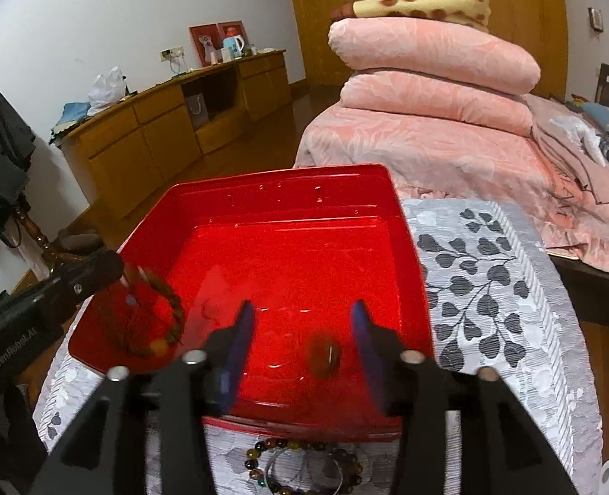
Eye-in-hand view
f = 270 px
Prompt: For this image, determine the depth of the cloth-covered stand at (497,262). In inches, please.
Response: 8.5 inches.

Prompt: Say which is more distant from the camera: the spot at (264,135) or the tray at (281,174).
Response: The spot at (264,135).

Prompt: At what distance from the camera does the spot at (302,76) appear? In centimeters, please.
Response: 330.1 centimeters.

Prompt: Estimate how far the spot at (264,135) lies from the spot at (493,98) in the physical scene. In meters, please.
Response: 1.684 meters.

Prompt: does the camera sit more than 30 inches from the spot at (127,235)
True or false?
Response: True.

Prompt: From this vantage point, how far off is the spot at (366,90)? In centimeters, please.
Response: 68.5 centimeters.

